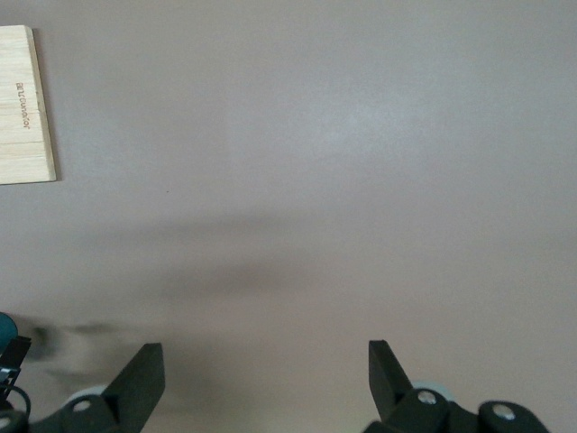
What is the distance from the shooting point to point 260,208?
0.587m

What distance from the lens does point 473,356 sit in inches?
24.43

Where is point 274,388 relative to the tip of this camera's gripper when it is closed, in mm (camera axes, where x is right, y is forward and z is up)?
(-19, 475, -254)

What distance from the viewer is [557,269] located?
59.2 centimetres

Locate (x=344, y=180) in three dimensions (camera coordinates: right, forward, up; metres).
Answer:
(0.089, 0.577, 0.061)

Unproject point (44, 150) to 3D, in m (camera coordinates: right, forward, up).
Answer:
(-0.401, 0.562, 0.110)

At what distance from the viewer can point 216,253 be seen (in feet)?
1.972

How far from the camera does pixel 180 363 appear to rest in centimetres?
63.5

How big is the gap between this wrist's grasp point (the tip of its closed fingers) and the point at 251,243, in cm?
43.7

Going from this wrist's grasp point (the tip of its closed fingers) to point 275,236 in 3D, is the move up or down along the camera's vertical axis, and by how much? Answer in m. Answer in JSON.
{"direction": "up", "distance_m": 0.028}

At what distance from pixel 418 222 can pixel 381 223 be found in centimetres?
6.2

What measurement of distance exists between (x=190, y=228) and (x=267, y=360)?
0.274 meters

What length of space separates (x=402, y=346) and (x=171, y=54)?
63.0 cm

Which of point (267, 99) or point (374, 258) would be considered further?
point (374, 258)

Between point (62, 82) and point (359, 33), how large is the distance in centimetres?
48.2

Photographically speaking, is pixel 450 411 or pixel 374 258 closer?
pixel 450 411

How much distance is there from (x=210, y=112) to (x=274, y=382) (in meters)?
0.488

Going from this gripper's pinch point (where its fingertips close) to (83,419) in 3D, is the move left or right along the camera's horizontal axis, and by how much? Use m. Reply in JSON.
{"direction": "left", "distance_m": 0.048}

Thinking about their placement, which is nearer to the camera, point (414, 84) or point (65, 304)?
point (414, 84)

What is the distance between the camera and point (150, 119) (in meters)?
0.568

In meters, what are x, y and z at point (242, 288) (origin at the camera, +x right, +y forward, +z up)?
(-0.085, 0.610, -0.123)

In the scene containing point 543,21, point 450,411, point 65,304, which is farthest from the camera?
point 65,304

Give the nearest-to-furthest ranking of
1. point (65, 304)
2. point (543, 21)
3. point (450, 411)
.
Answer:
point (450, 411) < point (543, 21) < point (65, 304)

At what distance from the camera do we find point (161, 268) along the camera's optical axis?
60.7 cm

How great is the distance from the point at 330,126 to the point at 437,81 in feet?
0.600

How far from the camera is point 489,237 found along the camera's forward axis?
587 millimetres

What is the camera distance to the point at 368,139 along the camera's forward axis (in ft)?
1.856
